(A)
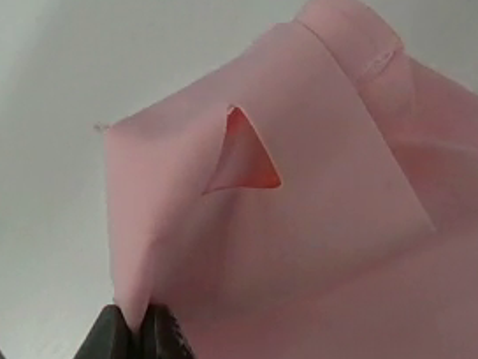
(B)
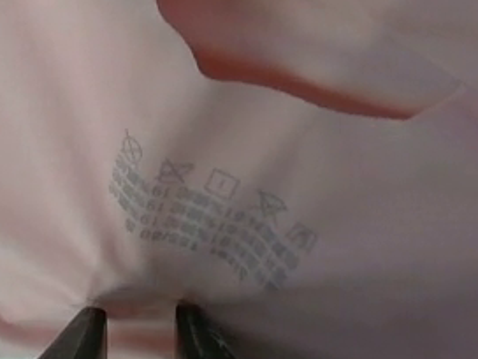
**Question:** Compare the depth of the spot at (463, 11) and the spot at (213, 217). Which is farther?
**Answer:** spot at (213, 217)

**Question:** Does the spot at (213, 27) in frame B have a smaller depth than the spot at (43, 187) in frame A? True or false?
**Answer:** True.

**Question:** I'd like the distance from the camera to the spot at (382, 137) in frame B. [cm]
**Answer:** 10.5

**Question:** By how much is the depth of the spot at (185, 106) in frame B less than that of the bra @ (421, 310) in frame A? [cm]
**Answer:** 9.3

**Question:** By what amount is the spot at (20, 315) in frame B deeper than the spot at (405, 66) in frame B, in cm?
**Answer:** 4.8

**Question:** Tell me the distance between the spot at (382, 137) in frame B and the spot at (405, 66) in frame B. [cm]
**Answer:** 1.1

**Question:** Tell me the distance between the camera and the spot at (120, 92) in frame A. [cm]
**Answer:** 32.5

